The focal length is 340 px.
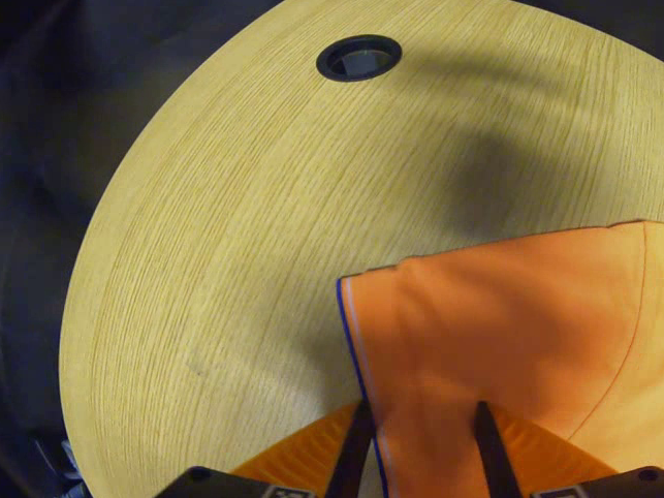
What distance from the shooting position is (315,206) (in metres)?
0.162

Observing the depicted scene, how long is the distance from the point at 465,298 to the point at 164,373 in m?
0.176

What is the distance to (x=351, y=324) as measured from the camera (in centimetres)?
14.5

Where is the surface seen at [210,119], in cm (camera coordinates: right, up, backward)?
(-9.0, 10.0, -20.4)

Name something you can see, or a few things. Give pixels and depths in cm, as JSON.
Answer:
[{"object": "orange polo shirt", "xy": [590, 336], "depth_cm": 11.1}, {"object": "wooden table", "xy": [259, 201], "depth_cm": 17.2}, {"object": "striped hem", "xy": [354, 345], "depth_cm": 14.2}]

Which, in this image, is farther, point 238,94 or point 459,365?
point 238,94

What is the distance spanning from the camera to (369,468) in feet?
0.415

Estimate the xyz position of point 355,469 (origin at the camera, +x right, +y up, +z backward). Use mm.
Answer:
(2, -92, -97)

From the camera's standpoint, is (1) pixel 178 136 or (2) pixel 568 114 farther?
(1) pixel 178 136

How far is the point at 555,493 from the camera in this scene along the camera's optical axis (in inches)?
1.85

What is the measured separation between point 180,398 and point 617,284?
0.245 m

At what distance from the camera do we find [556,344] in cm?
11.5

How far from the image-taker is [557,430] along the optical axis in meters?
0.104

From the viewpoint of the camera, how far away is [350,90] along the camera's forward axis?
0.579ft

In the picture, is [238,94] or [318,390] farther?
[238,94]

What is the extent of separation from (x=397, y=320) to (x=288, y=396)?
0.223 ft

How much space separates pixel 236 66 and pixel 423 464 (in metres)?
0.312

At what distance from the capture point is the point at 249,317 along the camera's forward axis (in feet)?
0.520
